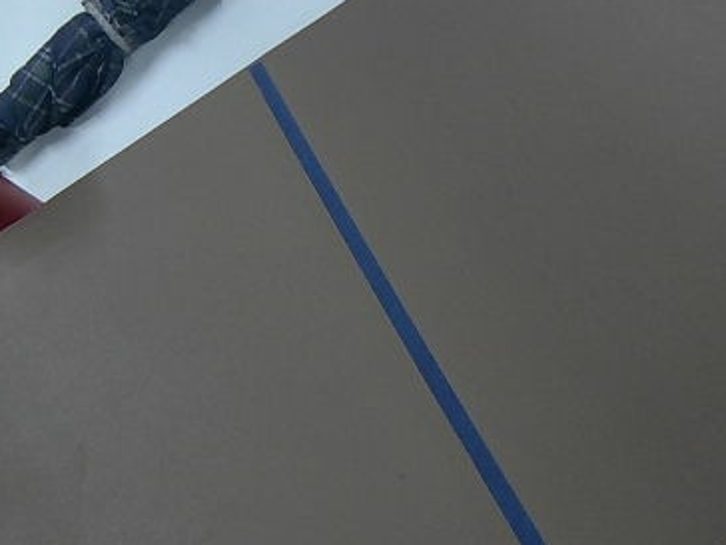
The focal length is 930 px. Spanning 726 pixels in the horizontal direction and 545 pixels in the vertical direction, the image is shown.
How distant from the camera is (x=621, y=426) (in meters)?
0.438

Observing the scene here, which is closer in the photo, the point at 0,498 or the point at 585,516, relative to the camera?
the point at 585,516

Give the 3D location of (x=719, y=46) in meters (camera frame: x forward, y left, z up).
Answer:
(0.489, -0.196, 0.124)

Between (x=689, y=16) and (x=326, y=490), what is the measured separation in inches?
12.81

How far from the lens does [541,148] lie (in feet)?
1.663

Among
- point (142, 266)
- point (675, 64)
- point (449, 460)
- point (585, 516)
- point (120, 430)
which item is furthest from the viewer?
point (142, 266)

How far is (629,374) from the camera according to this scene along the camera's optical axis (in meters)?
0.445

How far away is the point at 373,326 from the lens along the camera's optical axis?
1.654 ft

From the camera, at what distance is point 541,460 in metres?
0.446

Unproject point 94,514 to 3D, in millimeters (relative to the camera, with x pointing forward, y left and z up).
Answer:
(524, 143, -129)

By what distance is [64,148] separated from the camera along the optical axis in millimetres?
758

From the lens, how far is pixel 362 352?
501mm

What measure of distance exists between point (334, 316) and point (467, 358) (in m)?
0.082

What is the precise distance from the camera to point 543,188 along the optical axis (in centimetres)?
49.8

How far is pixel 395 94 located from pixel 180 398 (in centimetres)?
21.4

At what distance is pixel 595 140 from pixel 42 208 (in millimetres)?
355

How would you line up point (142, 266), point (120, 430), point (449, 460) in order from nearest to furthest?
1. point (449, 460)
2. point (120, 430)
3. point (142, 266)

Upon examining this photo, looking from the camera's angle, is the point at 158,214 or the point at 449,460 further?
the point at 158,214

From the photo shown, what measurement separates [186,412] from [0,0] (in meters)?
0.511

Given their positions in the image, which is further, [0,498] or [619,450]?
[0,498]

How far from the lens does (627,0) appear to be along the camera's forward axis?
0.522m

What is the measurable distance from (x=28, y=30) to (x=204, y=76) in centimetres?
19.8

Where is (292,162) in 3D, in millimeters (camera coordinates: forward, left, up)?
(564, 42, 66)
